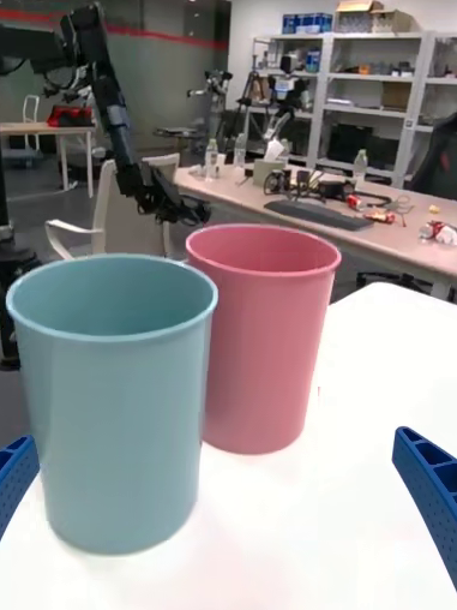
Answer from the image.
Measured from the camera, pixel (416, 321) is 0.878 meters away.
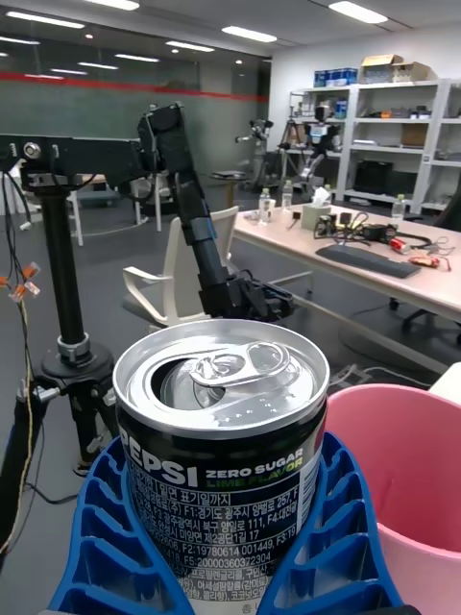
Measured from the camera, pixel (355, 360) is 2.356 meters away.
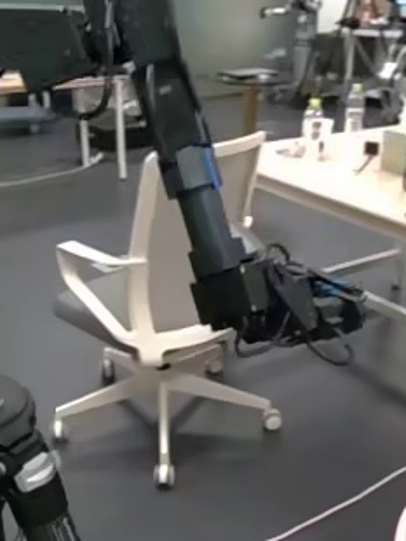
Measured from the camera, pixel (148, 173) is 1.662 meters away.
